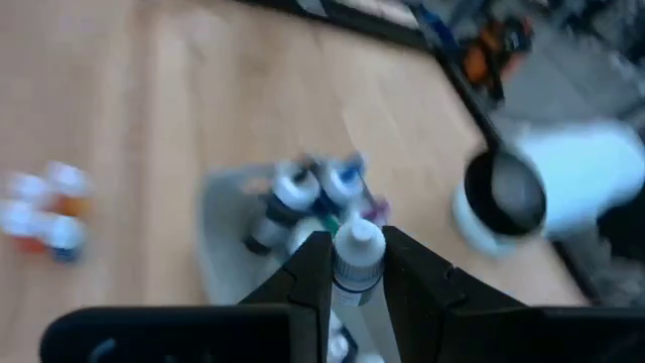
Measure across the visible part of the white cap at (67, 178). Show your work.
True size ≈ 1.8 cm
Edges: (63, 192), (72, 167)
Apparent size = sqrt((72 - 63)^2 + (192 - 167)^2) = 27 px
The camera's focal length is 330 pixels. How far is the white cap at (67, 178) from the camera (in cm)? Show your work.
Depth = focal length * true size / apparent size = 330 * 1.8 / 27 = 22.0 cm
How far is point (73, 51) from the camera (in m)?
0.32
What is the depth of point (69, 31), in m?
0.33
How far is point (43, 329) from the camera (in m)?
0.20
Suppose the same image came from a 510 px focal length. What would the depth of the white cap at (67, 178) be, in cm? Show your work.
Depth = focal length * true size / apparent size = 510 * 1.8 / 27 = 34.0 cm
